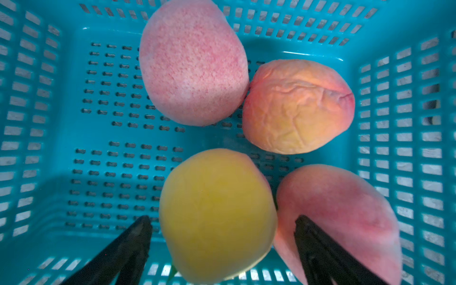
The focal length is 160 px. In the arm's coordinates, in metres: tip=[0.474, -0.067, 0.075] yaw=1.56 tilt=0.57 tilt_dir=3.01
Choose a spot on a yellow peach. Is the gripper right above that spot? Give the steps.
Yellow peach: at (217, 215)
Going straight down, the gripper lands at: (224, 225)
Offset right in the picture ≈ -0.005 m
Offset up in the picture ≈ 0.011 m
Picture right, in the arm's axes = (cos(yaw), sin(yaw)) = (cos(1.56), sin(1.56)) = (0.011, 1.000)
Picture up, in the arm's axes = (-sin(yaw), cos(yaw)) = (-1.000, 0.011)
Move = offset right × picture right + offset up × picture up = -0.005 × (0.011, 1.000) + 0.011 × (-1.000, 0.011) = (-0.011, -0.005) m
New position = tip + move = (0.474, -0.067) + (-0.011, -0.005) = (0.463, -0.072) m
Length of the move = √((-0.011)² + (-0.005)²) = 0.012 m
Lined up (within 0.02 m)? 0.012 < 0.02, so yes
